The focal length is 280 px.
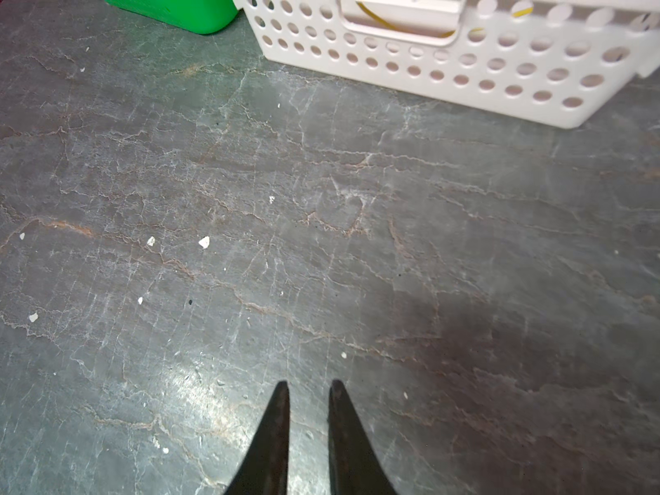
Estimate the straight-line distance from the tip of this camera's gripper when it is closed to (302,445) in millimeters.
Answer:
86

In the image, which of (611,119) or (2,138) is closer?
(611,119)

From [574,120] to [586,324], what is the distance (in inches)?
4.29

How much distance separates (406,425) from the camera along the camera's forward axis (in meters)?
0.157

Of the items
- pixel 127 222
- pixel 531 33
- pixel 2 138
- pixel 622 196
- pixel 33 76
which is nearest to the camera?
pixel 531 33

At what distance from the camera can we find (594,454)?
0.479 feet

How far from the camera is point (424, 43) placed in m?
0.164

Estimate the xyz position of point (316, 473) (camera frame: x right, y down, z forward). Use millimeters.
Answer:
(-8, 117, 156)

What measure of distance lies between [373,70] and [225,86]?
0.134 metres

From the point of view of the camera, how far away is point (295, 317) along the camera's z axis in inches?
7.06

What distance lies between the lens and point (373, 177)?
0.198m

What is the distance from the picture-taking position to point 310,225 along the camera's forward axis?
19.5 cm

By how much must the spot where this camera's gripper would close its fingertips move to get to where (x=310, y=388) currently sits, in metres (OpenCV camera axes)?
(-0.004, 0.030, 0.072)

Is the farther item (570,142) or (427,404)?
(570,142)

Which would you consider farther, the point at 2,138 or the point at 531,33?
the point at 2,138

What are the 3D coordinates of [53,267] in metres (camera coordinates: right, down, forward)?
(-0.238, 0.016, 0.217)

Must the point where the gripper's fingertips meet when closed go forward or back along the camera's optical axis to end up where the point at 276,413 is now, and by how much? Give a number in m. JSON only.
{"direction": "back", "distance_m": 0.019}

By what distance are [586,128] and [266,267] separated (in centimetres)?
22.0

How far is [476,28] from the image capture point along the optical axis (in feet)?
0.487

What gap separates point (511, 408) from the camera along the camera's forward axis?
154 mm

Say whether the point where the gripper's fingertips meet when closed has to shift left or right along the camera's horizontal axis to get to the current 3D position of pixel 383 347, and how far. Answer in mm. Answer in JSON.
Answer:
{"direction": "right", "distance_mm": 39}

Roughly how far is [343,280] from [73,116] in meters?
0.324

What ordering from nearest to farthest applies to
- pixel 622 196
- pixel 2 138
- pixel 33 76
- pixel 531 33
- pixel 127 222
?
1. pixel 531 33
2. pixel 622 196
3. pixel 127 222
4. pixel 2 138
5. pixel 33 76

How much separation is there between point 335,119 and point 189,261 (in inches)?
5.96

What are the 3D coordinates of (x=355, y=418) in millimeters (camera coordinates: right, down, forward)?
(7, 44, 79)

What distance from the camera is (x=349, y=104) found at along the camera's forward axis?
21.7 centimetres

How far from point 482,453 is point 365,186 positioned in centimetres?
15.4
